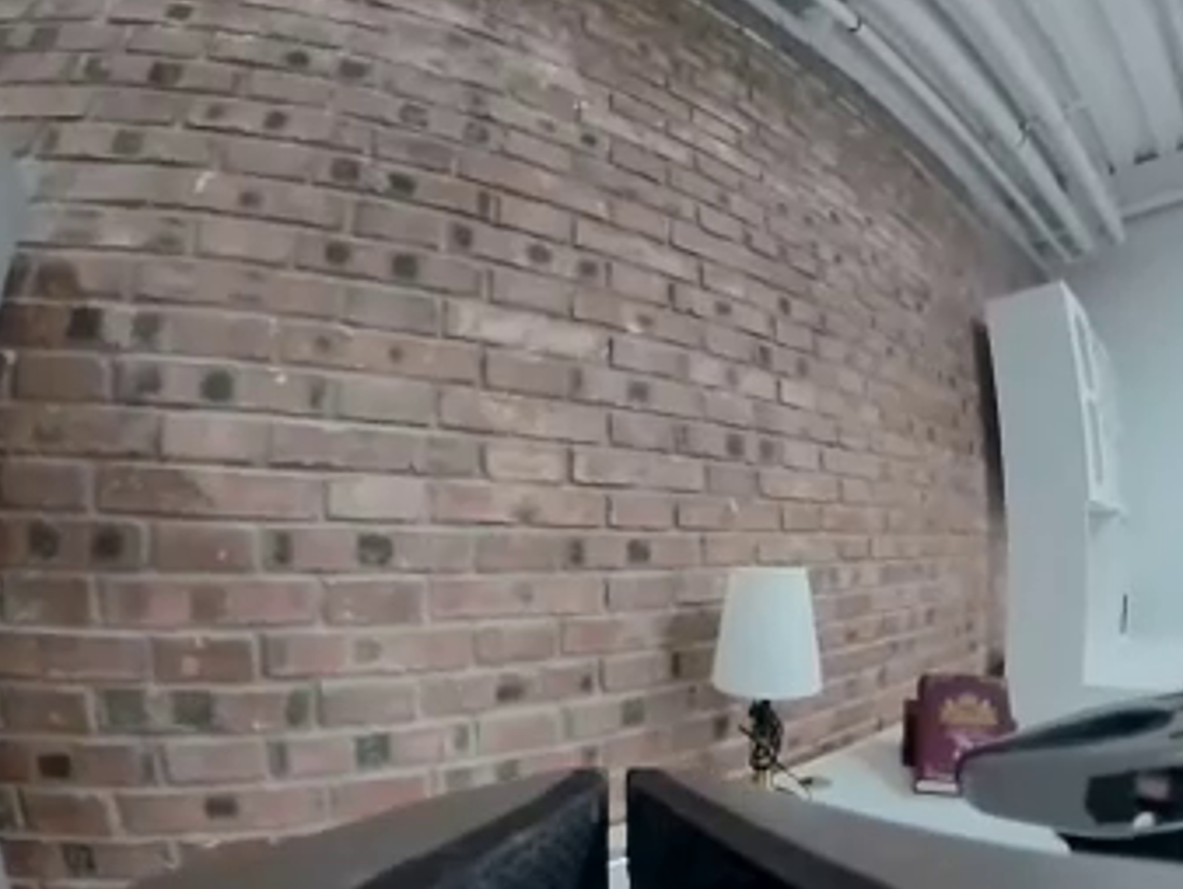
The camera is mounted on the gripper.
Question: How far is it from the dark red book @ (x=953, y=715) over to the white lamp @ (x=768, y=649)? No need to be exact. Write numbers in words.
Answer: Forty-two centimetres.

